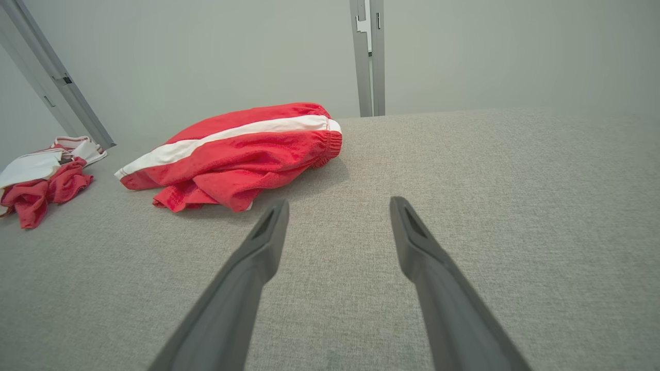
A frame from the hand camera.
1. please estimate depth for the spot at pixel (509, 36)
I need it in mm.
588 mm, roughly.
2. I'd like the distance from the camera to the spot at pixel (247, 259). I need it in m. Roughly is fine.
About 0.08 m from the camera.
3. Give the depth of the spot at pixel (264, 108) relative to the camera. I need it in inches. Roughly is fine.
It's about 12 in away.
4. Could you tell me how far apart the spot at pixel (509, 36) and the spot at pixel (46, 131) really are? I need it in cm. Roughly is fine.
The distance is about 132 cm.
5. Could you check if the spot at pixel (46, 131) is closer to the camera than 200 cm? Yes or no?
Yes.
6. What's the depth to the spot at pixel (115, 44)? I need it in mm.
Estimated at 747 mm.
